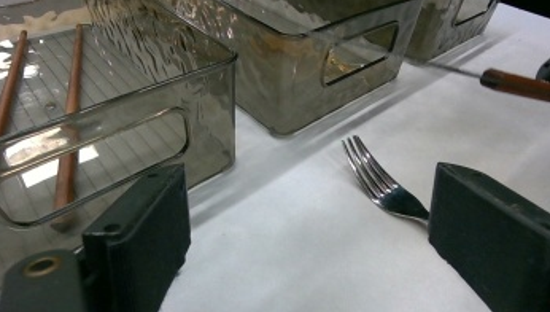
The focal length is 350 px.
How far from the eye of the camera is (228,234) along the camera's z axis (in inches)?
7.34

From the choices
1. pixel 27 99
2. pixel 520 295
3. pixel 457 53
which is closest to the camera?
pixel 520 295

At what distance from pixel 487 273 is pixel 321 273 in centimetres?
10.5

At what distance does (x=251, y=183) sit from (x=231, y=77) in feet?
0.23

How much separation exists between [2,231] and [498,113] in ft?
1.12

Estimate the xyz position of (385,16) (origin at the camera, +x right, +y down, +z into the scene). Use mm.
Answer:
(79, -99, 243)

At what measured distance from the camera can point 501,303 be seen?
7.3 centimetres

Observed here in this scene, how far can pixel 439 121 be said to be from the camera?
0.899 ft

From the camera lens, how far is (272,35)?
0.656 feet

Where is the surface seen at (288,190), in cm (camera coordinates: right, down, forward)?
(0.8, 2.1, 21.2)

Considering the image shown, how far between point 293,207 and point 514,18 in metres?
0.45

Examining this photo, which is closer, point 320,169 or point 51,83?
point 320,169

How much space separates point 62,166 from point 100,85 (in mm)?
98

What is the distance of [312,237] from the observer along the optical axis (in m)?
0.19

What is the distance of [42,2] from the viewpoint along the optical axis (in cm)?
32.3

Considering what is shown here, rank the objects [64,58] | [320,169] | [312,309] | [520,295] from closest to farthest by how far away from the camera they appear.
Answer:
[520,295], [312,309], [320,169], [64,58]

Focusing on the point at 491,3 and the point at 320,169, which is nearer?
the point at 320,169

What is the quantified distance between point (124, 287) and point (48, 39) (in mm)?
350

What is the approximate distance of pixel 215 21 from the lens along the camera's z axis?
24.1 cm

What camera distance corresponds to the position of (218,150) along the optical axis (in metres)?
0.20

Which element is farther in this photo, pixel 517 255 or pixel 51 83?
pixel 51 83

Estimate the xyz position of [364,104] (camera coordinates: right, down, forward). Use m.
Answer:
(0.075, -0.043, 0.285)

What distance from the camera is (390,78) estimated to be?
0.31 meters
